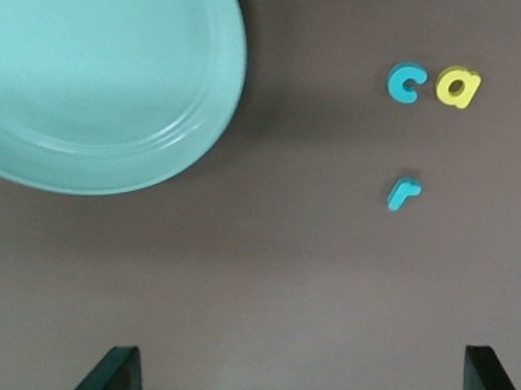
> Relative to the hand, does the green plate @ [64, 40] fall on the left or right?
left
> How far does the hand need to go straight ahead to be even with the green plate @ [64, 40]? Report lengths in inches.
6.3
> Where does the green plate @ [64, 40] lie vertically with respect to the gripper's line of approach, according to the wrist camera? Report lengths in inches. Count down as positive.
-4.4
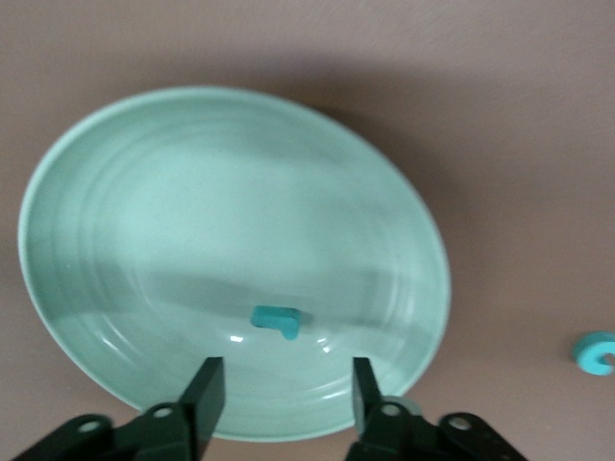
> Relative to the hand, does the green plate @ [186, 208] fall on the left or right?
left
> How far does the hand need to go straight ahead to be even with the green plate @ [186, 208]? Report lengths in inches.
0.7
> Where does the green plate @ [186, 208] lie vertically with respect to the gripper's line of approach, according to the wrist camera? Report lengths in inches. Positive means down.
-2.9
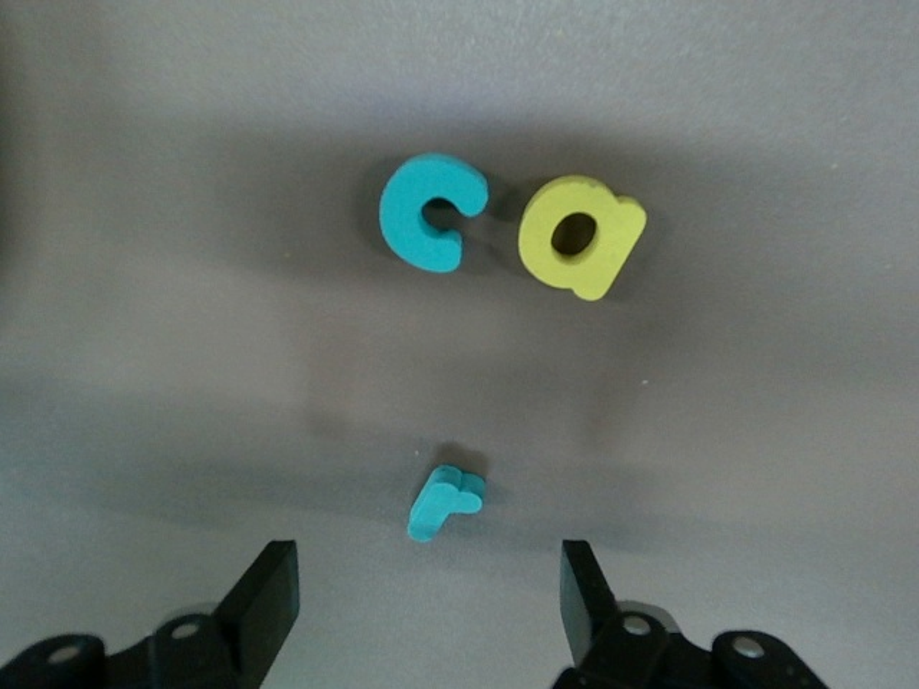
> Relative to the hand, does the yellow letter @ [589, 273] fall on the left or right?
right
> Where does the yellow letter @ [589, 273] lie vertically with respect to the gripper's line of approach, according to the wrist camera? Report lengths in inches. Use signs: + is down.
-3.3
